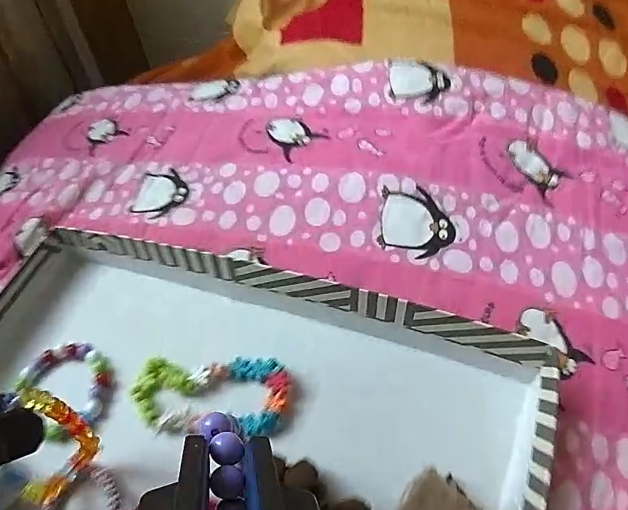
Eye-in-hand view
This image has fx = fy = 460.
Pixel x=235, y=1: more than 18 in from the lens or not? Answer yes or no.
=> yes
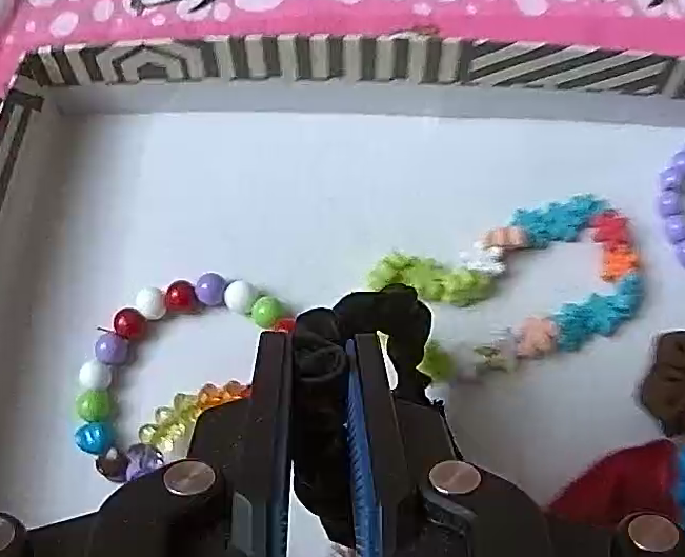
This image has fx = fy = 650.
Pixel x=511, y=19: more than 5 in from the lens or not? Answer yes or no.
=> yes
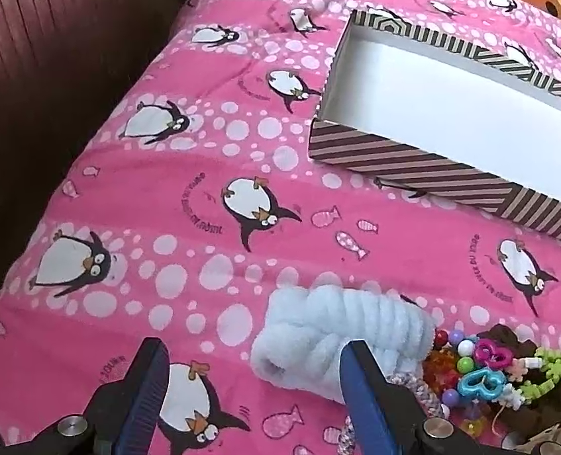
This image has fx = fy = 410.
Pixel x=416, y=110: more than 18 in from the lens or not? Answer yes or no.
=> no
